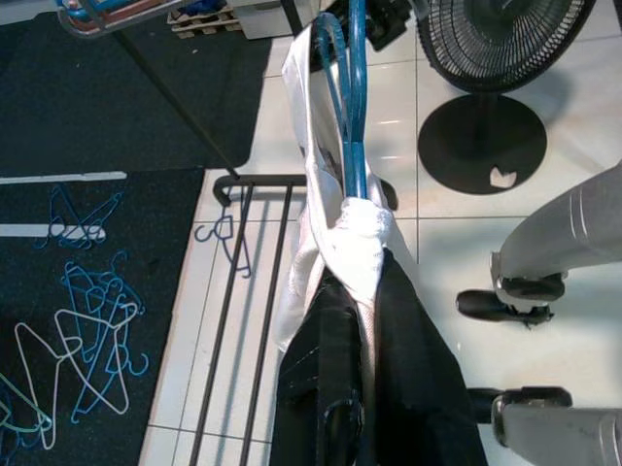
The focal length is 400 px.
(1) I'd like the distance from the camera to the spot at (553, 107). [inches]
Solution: Roughly 39.6 in.
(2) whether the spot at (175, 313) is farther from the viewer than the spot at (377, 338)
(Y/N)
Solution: Y.
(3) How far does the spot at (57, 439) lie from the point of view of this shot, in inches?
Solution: Roughly 36.5 in.
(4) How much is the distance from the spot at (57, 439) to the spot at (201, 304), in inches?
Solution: Roughly 17.5 in.
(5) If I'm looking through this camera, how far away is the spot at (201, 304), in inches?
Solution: Roughly 39.5 in.
